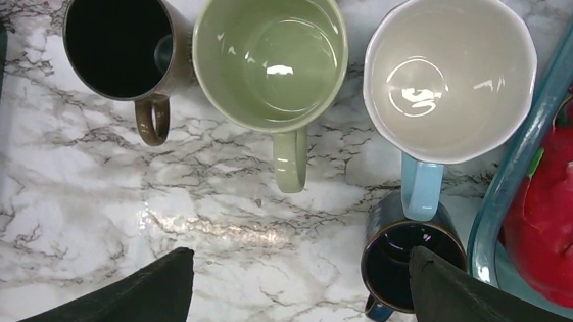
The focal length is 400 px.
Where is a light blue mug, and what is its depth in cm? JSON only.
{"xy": [450, 67], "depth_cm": 26.5}
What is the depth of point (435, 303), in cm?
11.6
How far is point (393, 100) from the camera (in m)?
0.290
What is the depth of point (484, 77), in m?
0.223
